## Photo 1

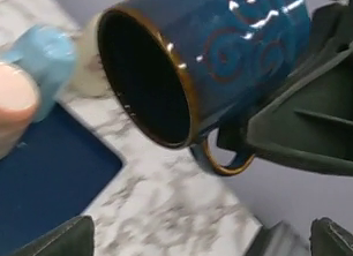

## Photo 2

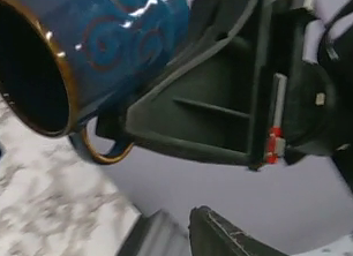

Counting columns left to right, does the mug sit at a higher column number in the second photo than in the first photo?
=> no
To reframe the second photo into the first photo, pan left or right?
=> left
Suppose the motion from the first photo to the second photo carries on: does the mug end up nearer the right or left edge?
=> left
